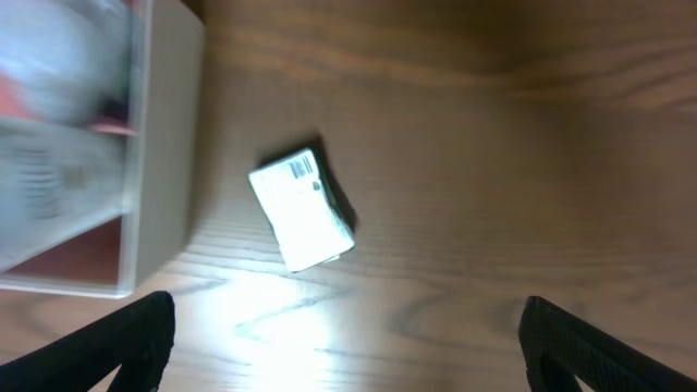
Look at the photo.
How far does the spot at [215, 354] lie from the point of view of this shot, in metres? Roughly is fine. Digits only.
0.32
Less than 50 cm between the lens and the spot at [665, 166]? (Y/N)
Y.
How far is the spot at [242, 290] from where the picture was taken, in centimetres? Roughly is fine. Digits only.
31
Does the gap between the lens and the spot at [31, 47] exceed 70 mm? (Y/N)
Y.
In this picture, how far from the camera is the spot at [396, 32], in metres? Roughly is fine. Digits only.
0.28
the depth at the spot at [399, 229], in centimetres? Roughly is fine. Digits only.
31
